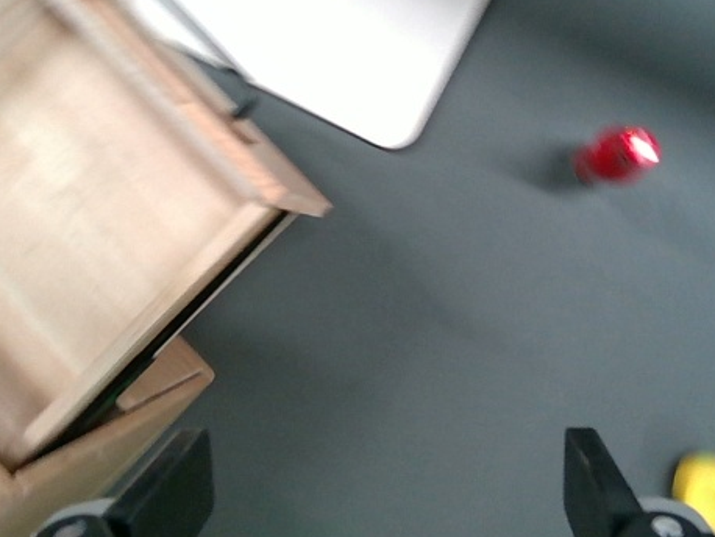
how far away is the point at <703, 397> from the camera in this shot
Round it.
approx. 26 inches
Distance of the point at <447, 272> from the lens? Round it.
approx. 27 inches
How far is the point at <22, 497> from the point at <447, 272>? Round it.
approx. 17 inches
Please report the distance between the lens and the point at <10, 358>. Round it.
approx. 22 inches
How far away does the point at <284, 451> sit from the point where this was shot? Round it.
approx. 29 inches
distance from camera to the point at <517, 216>? Round it.
approx. 27 inches
What depth does the camera see the point at <22, 497> at? Round it.
approx. 18 inches
What is the depth value of the point at <186, 436>? Round it.
approx. 5 inches
